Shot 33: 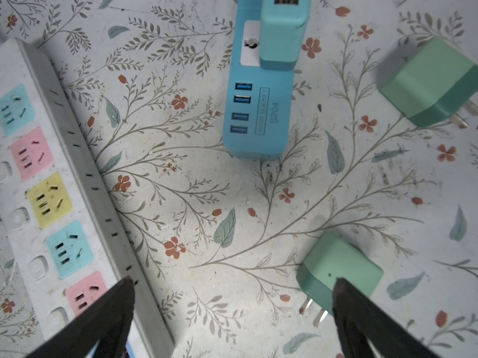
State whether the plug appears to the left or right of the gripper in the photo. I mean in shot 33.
right
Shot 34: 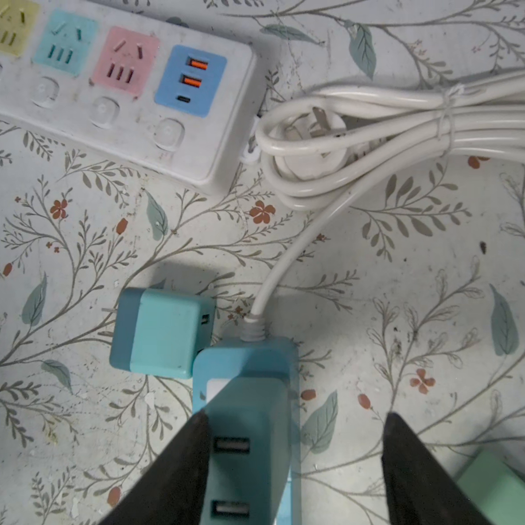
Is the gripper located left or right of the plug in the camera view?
right
